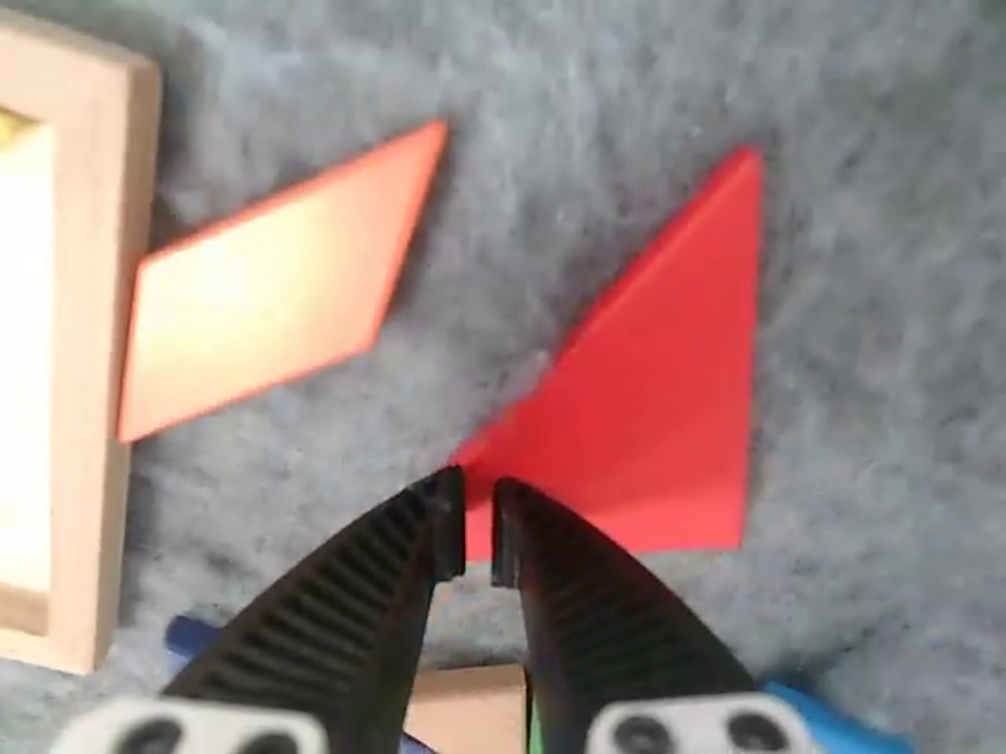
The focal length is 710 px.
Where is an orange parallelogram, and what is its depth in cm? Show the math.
Location: (263, 299)
Endpoints: (248, 209), (322, 366)
Size in the image = √((322 - 248)² + (366 - 209)²) = 174 px
Actual size ≈ 2.5 cm
Distance from the camera = focal length · actual size / size in the image = 710 · 2.5 / 174 = 10.2 cm
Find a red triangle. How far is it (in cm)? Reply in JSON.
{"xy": [631, 432], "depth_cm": 11.8}
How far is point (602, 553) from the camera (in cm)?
10.6
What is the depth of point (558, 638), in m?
0.09
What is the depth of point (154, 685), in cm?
16.1
